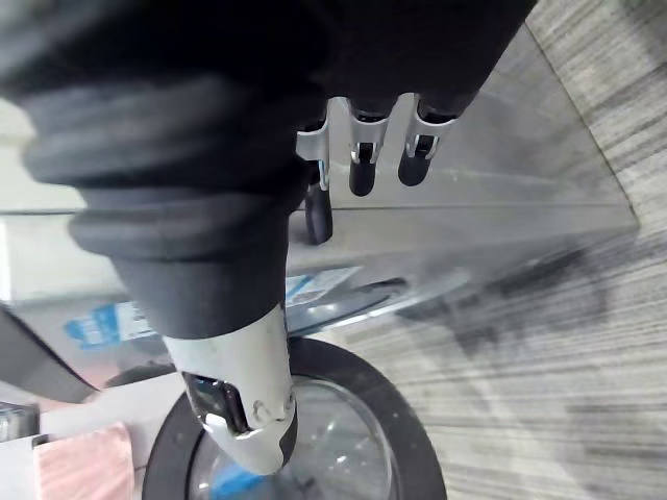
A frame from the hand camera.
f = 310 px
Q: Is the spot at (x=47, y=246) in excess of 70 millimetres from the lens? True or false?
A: true
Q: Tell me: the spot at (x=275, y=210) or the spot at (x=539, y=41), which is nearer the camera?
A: the spot at (x=275, y=210)
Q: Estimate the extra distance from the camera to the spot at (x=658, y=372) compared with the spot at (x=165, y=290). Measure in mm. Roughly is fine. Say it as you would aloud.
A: three hundred ninety-eight millimetres
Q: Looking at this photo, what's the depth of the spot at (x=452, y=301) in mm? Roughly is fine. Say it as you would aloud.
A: seven hundred thirty-four millimetres
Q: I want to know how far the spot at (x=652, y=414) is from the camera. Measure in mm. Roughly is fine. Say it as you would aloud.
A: four hundred sixty-nine millimetres
